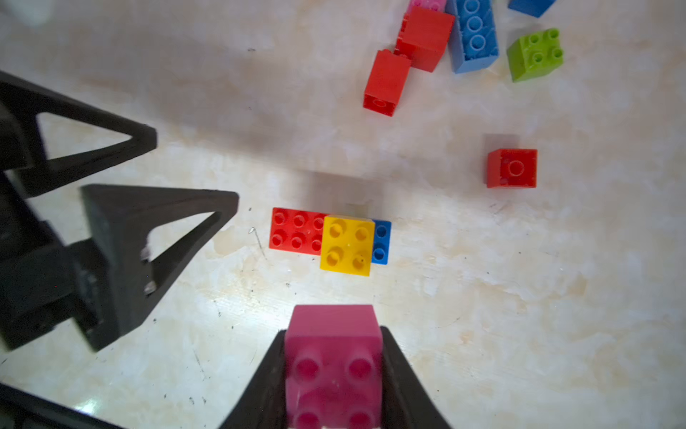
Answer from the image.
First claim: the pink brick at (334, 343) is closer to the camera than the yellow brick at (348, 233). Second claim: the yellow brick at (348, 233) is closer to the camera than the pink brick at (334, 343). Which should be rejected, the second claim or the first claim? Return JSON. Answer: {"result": "the second claim"}
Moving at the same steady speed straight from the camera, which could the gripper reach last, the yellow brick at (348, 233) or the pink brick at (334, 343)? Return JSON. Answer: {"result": "the yellow brick"}
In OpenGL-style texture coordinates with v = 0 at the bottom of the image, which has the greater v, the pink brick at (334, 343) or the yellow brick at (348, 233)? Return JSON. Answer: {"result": "the yellow brick"}
